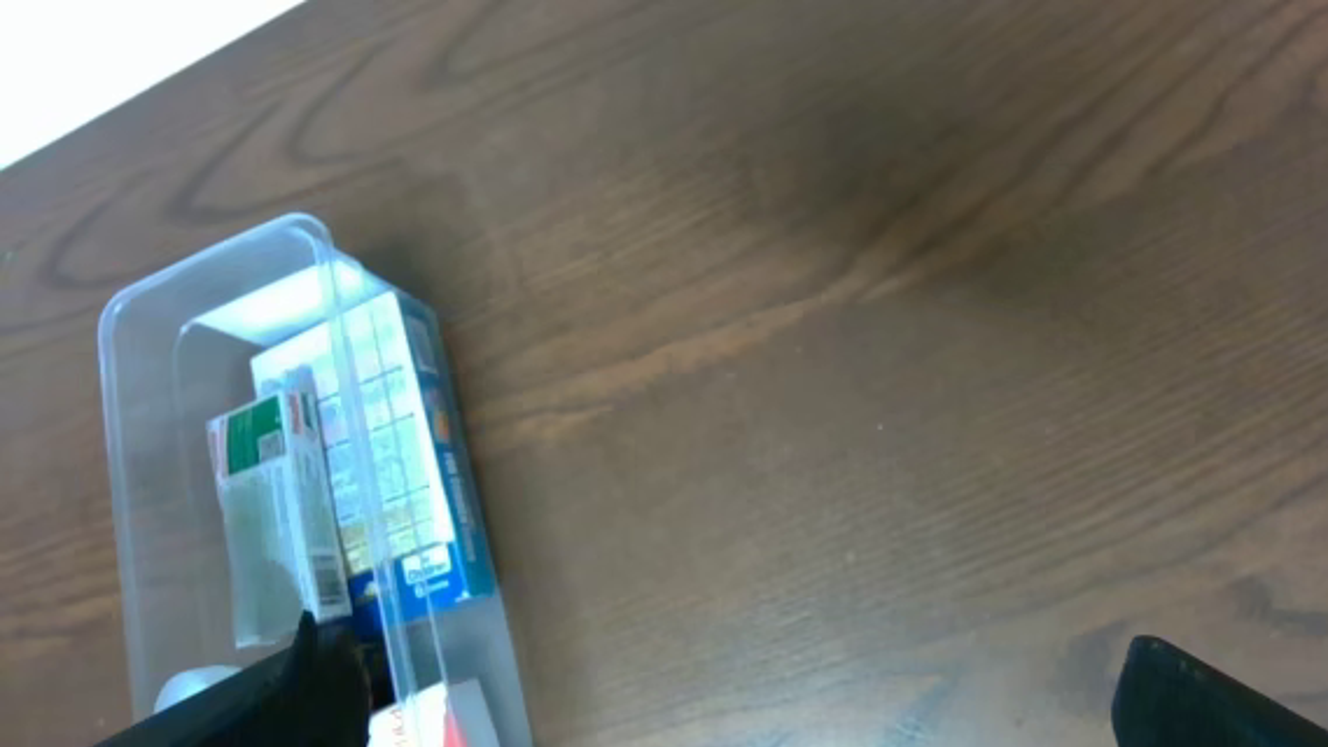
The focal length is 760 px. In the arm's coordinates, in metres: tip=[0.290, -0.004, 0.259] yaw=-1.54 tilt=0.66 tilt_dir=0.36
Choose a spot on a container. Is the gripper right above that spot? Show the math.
Container: pixel (271, 283)
Going straight down, the gripper lands at: (883, 601)
Offset right in the picture ~ -0.297 m
Offset up in the picture ~ 0.155 m
Picture right, in the arm's axes = (cos(yaw), sin(yaw)) = (cos(-1.54), sin(-1.54)) = (0.031, -1.000)
Picture up, in the arm's axes = (-sin(yaw), cos(yaw)) = (1.000, 0.031)
Move = offset right * picture right + offset up * picture up = -0.297 * (0.031, -1.000) + 0.155 * (1.000, 0.031) = (0.146, 0.302) m
Goal = tip + move = (0.290, -0.004) + (0.146, 0.302) = (0.436, 0.298) m
Distance to move = sqrt(0.146**2 + 0.302**2) = 0.335 m
Lined up (within 0.02 m)? 0.335 >= 0.02, so no
